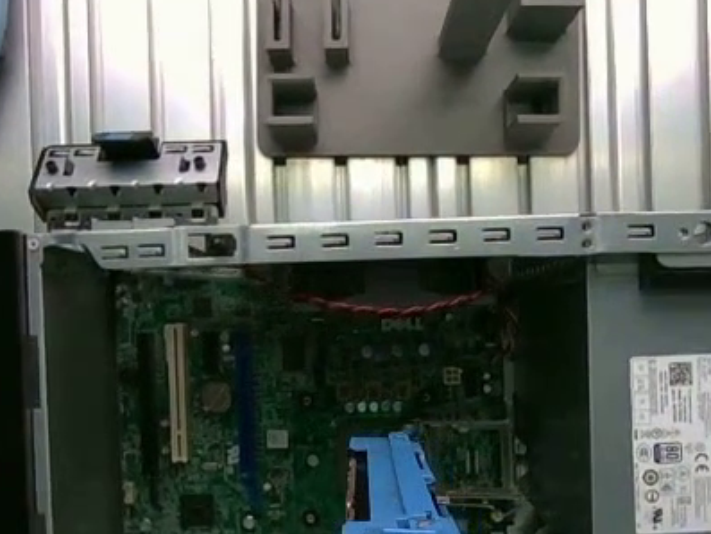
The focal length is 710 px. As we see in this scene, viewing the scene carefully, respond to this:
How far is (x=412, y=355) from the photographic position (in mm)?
442

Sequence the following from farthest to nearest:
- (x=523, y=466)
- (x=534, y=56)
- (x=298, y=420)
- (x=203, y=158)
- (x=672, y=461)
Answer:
(x=534, y=56), (x=298, y=420), (x=523, y=466), (x=203, y=158), (x=672, y=461)

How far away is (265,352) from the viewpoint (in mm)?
443

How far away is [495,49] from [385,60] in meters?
0.071

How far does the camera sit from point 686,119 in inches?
18.61

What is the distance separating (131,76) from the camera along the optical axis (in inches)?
18.79

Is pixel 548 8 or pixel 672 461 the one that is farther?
pixel 548 8

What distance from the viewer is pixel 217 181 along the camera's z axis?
334 millimetres

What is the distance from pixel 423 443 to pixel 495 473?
0.156 ft

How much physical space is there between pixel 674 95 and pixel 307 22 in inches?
9.65

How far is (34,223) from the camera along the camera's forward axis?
1.532 feet

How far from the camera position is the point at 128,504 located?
438mm

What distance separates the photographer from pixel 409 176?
1.542 feet

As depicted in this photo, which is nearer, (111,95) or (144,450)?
(144,450)

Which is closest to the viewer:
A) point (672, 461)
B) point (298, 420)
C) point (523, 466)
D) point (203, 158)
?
point (672, 461)

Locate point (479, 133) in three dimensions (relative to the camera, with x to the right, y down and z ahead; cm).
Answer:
(8.0, -8.6, 46.6)

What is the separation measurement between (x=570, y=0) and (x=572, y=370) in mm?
232

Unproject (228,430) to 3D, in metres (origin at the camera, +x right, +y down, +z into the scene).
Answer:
(-0.080, 0.103, 0.440)

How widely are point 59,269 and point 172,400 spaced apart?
133 mm

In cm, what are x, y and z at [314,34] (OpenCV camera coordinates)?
(-2.6, -14.8, 46.7)

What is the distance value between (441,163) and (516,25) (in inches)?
3.79

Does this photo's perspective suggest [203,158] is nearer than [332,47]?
Yes

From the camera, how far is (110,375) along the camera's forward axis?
1.408 ft
